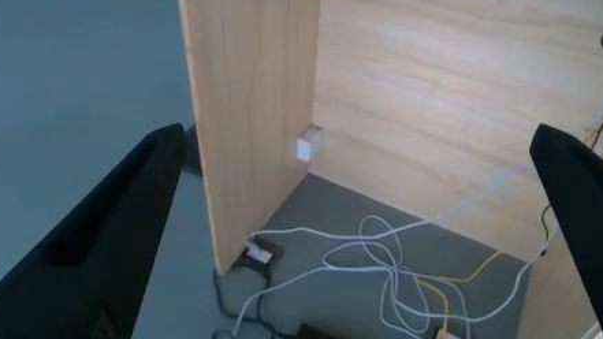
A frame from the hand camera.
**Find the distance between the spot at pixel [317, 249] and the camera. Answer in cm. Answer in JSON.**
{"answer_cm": 127.6}

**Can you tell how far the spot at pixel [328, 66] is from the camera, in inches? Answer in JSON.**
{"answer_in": 46.2}

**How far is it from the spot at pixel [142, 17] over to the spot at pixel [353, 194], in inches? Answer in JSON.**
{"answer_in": 52.2}

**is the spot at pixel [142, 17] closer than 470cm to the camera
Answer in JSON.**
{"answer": true}

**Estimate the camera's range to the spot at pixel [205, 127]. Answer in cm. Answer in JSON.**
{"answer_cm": 87.8}

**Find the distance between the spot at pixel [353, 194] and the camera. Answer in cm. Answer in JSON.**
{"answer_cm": 138.9}

